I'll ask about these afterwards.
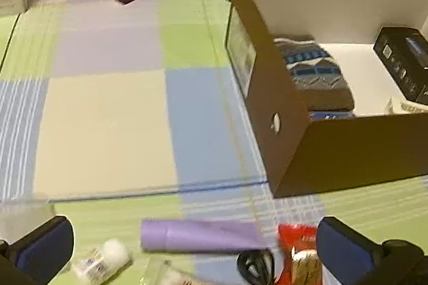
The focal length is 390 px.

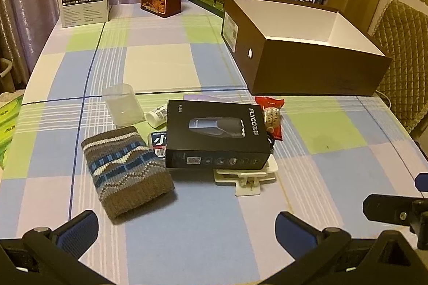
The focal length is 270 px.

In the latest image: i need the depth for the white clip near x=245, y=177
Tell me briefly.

34.3 cm.

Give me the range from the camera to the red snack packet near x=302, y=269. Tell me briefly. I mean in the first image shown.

31.3 cm, roughly.

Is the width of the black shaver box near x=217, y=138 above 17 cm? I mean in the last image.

No.

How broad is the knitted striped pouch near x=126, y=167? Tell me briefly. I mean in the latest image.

Just about 8.7 cm.

